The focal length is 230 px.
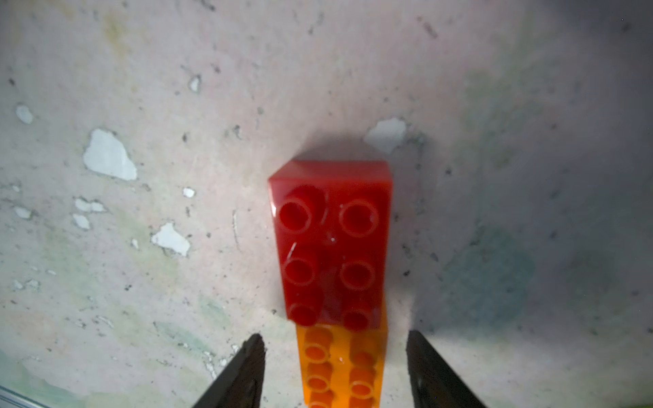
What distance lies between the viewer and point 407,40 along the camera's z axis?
0.06m

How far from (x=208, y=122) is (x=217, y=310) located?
3.23 inches

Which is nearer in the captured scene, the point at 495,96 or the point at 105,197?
the point at 495,96

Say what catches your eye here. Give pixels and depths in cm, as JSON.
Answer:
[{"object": "orange brick", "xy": [339, 367], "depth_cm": 8.6}, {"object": "red brick", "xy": [332, 240], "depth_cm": 6.4}]

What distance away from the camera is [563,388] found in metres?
0.10

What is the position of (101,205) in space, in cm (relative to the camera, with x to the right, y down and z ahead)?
(-9.6, -0.2, 9.6)

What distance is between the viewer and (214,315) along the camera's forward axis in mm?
113

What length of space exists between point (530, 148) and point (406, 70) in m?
0.04

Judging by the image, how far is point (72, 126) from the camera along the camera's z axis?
3.30 inches

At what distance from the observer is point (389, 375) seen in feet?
0.37

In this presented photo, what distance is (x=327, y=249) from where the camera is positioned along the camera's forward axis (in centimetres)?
6.5

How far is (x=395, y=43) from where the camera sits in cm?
6.1

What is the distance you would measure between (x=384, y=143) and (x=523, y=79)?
0.04 meters

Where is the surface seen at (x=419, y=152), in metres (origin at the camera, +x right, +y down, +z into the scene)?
(0.028, -0.017, 0.070)

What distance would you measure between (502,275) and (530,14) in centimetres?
7.2

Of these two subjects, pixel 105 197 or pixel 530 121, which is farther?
pixel 105 197

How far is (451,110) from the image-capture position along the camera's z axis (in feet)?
0.21

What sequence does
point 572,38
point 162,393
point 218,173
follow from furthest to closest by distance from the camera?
point 162,393, point 218,173, point 572,38
